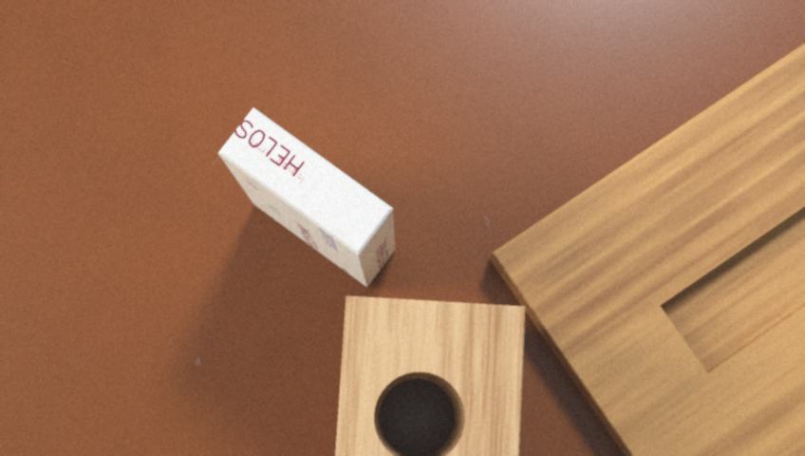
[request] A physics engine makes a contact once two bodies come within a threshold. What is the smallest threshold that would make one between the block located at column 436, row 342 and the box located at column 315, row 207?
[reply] ~0.01 m
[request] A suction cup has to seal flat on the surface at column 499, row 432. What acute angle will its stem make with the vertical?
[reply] ~0 degrees
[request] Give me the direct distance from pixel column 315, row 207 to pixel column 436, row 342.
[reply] ~0.05 m
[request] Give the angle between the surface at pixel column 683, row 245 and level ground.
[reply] ~0 degrees
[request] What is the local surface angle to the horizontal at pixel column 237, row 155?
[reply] ~0 degrees
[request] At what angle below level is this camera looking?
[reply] ~81 degrees
